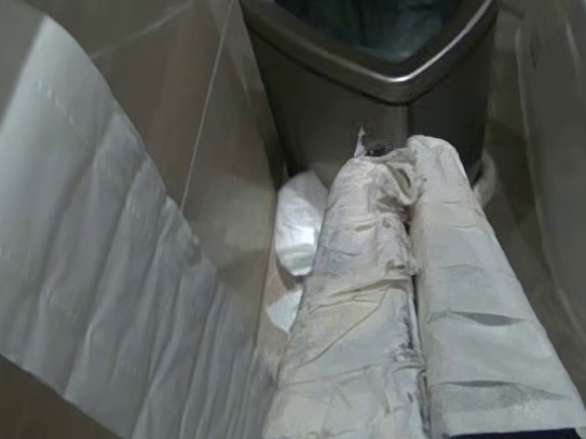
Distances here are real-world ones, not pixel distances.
Next, the distance between the point at 64,166 and the point at 460,131.
56.2 cm
At what distance from the camera does the point at 248,218 appear?
78.0 cm
How much depth separates the point at 71,87 from the point at 161,142?
30.6 cm
How far away from the viewer does the point at 64,166 sit?
23.2 cm
Between the point at 460,131 and the point at 30,41, which is at greater depth?
the point at 460,131
